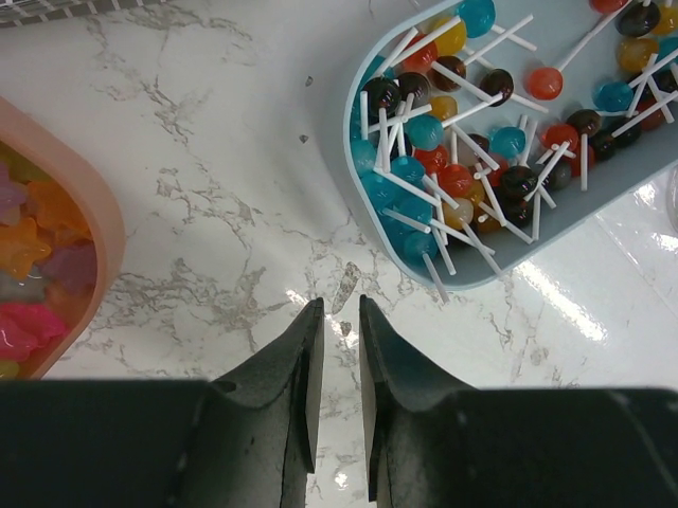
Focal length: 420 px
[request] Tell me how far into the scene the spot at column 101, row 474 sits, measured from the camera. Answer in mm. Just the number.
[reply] 30
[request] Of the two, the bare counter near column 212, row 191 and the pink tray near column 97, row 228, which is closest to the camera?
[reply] pink tray
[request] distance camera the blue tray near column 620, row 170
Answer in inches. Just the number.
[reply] 7.5
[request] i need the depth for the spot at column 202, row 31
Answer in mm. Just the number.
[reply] 153
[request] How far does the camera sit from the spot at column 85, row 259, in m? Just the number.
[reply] 0.153
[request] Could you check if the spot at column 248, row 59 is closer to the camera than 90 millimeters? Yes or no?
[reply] No.
